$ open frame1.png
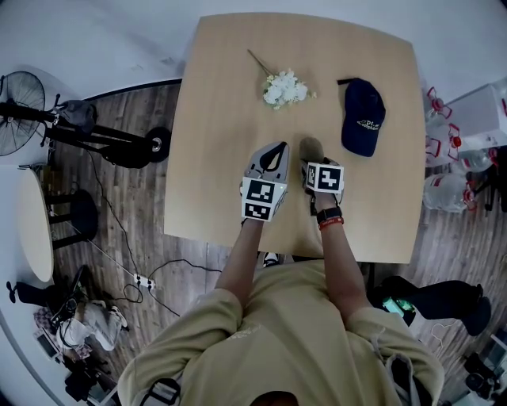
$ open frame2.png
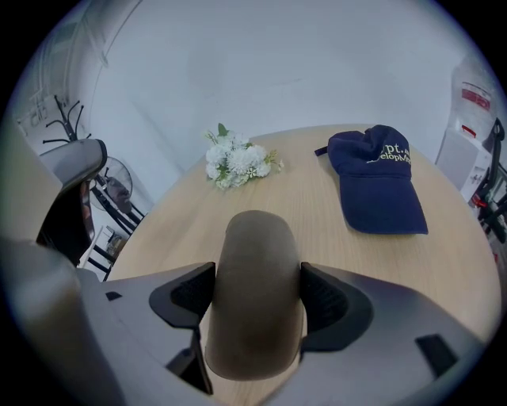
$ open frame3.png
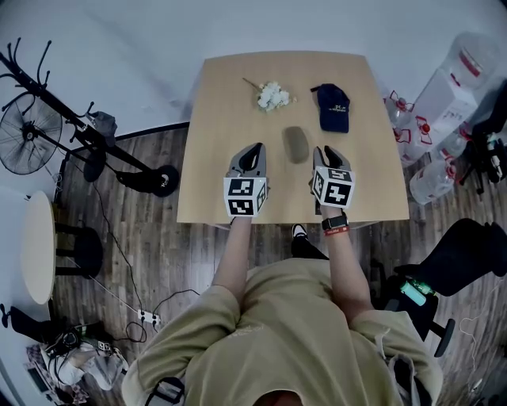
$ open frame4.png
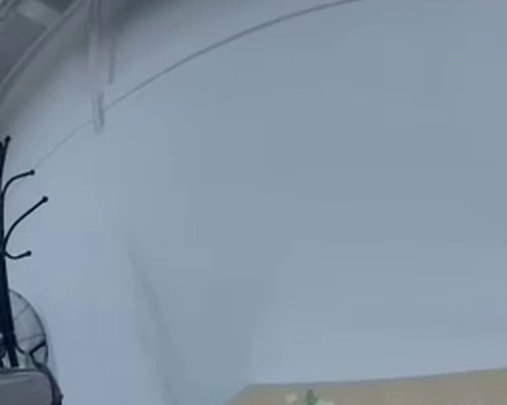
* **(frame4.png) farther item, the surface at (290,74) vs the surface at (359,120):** the surface at (290,74)
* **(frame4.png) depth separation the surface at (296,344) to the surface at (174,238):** 377 mm
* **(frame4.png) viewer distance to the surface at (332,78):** 1177 mm
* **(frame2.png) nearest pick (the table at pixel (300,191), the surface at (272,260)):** the surface at (272,260)
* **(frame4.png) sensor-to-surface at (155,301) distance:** 1366 mm
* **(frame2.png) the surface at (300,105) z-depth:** 499 mm
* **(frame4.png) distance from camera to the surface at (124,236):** 1538 mm
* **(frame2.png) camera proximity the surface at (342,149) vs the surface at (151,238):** the surface at (342,149)
